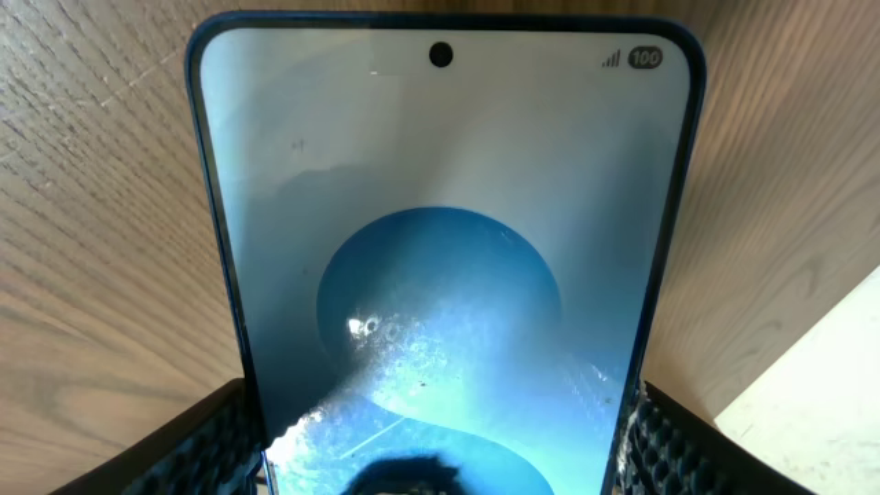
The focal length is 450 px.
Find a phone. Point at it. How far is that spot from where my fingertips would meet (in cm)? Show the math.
Where the fingertips would meet: at (439, 406), depth ≈ 9.5 cm
Phone: at (447, 151), depth ≈ 6.9 cm
Forward = object depth − fingertip depth = 6.9 − 9.5 = -2.6 cm
Right of the fingertips ≈ 0.2 cm
Down from the fingertips ≈ -4.9 cm
Total distance = √(forward² + right² + down²) = √((-2.6)² + 0.2² + (-4.9)²) = 5.6 cm
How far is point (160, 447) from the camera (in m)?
0.065
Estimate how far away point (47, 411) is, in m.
0.218
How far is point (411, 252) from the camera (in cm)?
7.5
